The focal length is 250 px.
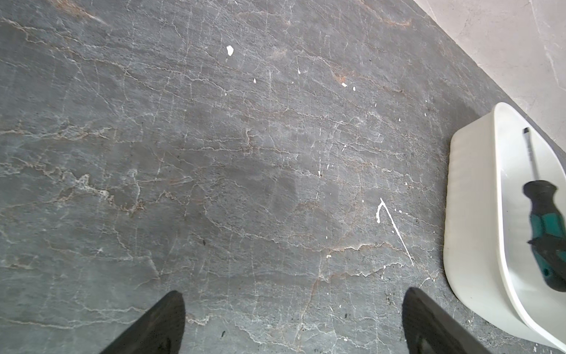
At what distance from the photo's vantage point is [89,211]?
0.154 meters

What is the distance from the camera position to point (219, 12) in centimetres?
23.6

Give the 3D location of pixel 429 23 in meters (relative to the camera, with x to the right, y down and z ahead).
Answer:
(0.261, -0.256, 0.419)

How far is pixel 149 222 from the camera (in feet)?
0.538

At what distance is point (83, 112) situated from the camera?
0.548ft

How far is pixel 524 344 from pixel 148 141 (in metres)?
0.438

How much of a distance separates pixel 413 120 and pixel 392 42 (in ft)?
0.396

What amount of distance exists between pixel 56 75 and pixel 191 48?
92 millimetres

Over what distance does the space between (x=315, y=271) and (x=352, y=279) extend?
37mm

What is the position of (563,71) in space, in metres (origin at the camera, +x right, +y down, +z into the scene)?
(0.520, -0.182, 0.424)

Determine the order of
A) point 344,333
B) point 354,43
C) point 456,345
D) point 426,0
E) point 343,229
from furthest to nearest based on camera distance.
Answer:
point 426,0
point 354,43
point 343,229
point 344,333
point 456,345

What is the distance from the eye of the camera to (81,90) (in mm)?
170

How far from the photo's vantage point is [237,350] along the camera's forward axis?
163 mm

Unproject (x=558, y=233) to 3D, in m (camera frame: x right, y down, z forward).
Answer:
(0.257, 0.049, 0.217)

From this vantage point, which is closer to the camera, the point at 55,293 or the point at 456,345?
the point at 456,345

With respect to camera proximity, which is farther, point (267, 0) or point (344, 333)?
point (267, 0)

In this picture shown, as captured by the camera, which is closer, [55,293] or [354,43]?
[55,293]

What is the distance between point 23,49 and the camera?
16.4cm

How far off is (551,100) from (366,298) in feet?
1.951

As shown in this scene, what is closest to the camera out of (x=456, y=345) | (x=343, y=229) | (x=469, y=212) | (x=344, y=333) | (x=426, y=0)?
(x=456, y=345)

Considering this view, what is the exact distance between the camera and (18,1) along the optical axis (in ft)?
0.559

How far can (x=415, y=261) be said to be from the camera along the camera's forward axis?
0.804ft

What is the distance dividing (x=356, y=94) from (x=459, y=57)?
1.003 ft
